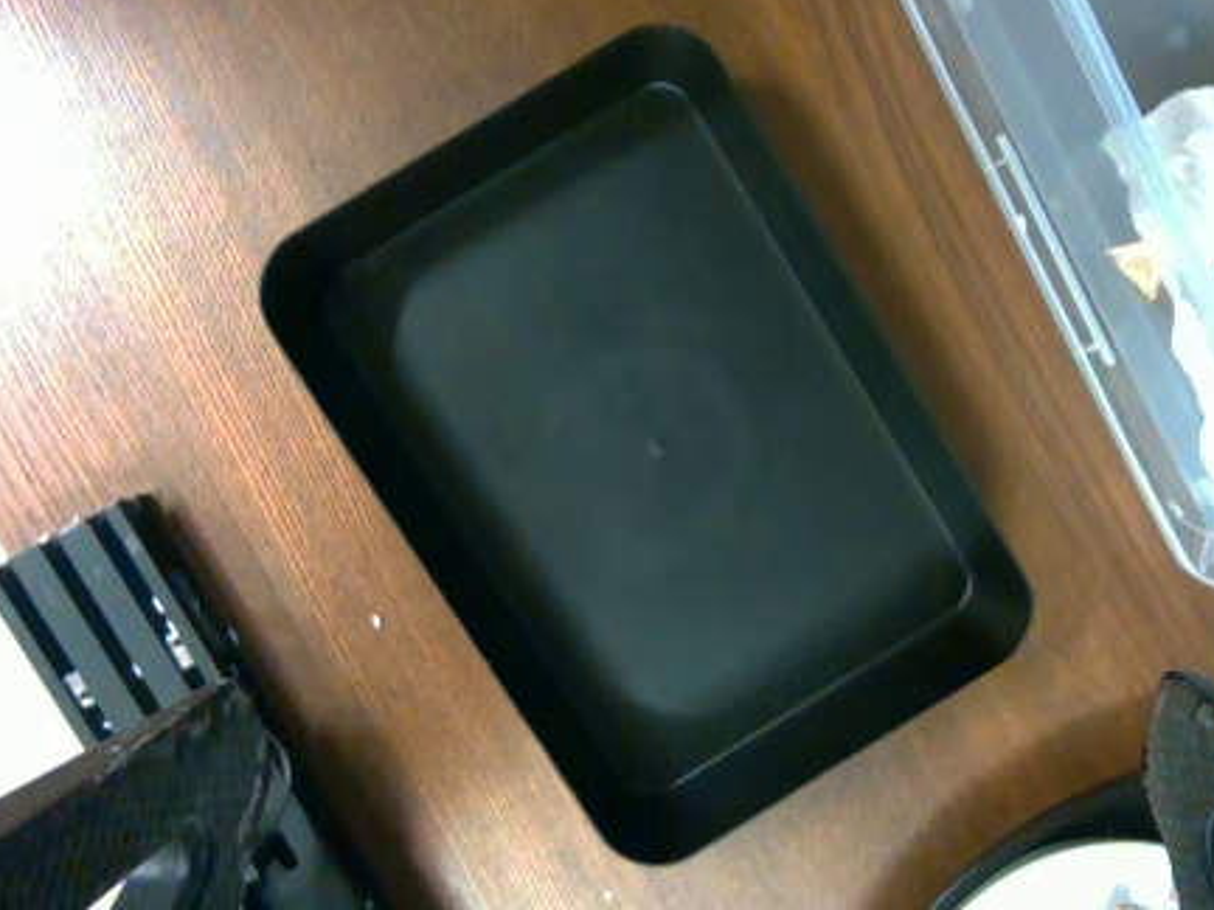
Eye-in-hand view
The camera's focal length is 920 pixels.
Is the width of the shallow black tray above 10 cm?
(A) No (B) Yes
-> (B) Yes
How long is the shallow black tray physically?
(A) 52.5 cm (B) 97.9 cm (C) 28.1 cm (D) 15.1 cm
-> (C) 28.1 cm
